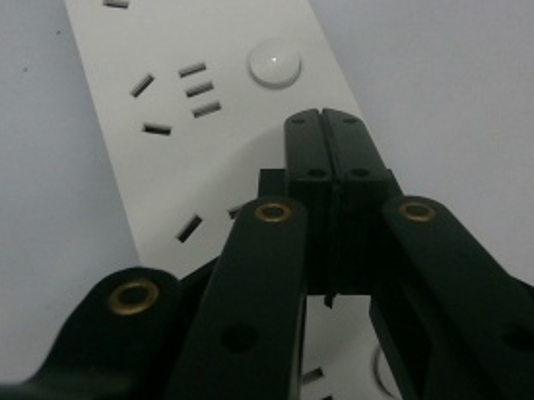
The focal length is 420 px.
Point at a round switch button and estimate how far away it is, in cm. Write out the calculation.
Location: (272, 63)
Opposite edges: (247, 63), (301, 63)
Apparent span = 301 - 247 = 54 px
Physical span ≈ 1.5 cm
Depth = focal length · physical span / apparent span = 420 · 1.5 / 54 = 11.7 cm
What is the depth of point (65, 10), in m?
0.159
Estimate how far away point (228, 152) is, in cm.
11.2
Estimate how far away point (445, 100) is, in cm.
15.1
